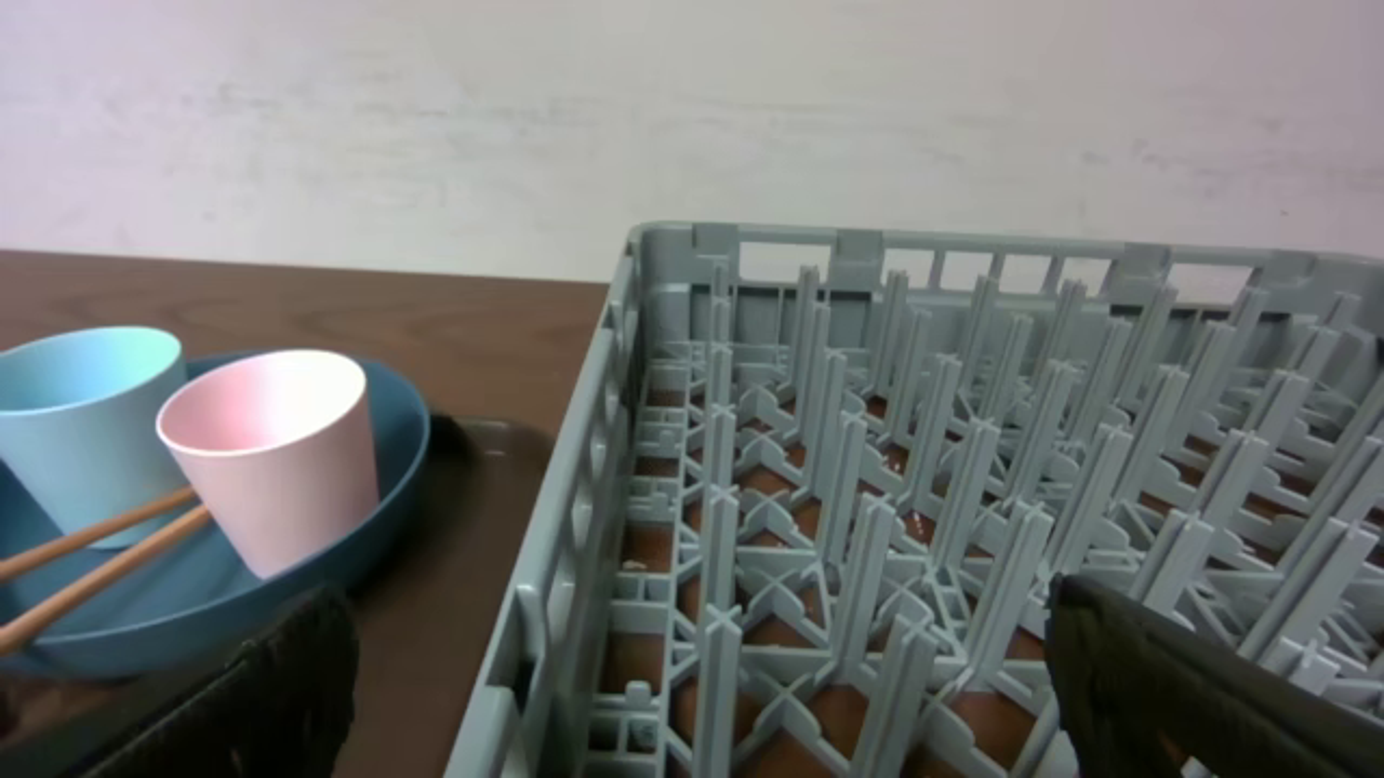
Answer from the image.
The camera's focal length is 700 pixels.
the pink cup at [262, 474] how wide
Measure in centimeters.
roughly 7.2 cm
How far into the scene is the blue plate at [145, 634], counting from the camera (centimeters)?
roughly 23.4 cm
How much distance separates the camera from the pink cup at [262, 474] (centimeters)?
roughly 25.9 cm
